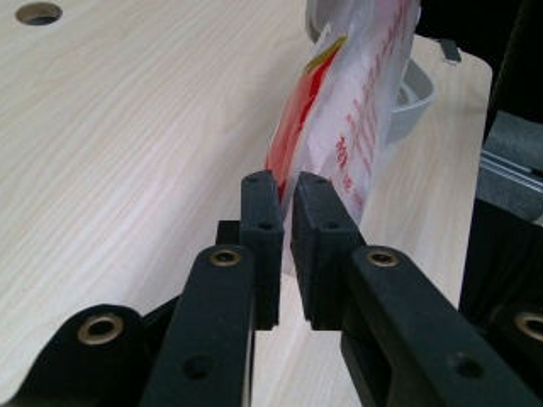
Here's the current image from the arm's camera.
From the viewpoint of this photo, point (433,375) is 2.0 inches away.
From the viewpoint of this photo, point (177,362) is 2.1 inches away.
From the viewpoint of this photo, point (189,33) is 17.1 inches away.
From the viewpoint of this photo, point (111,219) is 11.2 inches away.
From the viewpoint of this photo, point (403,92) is 11.6 inches away.
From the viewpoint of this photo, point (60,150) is 12.4 inches away.
